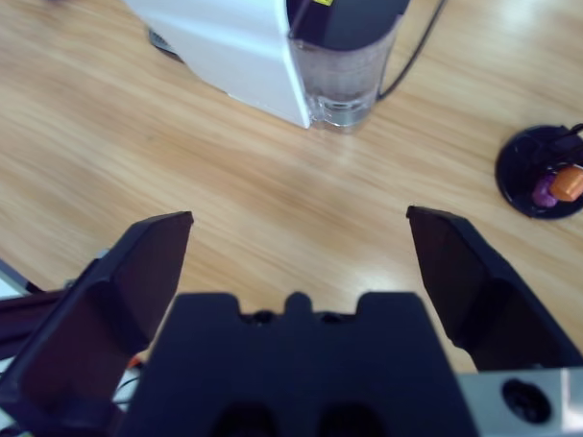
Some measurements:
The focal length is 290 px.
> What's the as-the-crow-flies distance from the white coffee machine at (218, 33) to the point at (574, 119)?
I get 40.8 centimetres.
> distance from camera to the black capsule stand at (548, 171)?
Roughly 28.8 centimetres.
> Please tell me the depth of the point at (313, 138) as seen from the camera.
It's 37.9 centimetres away.
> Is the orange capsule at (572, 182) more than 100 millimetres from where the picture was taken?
Yes.
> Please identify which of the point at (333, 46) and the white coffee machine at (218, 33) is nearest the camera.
The point at (333, 46).
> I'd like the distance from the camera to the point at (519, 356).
It's roughly 6.3 centimetres from the lens.
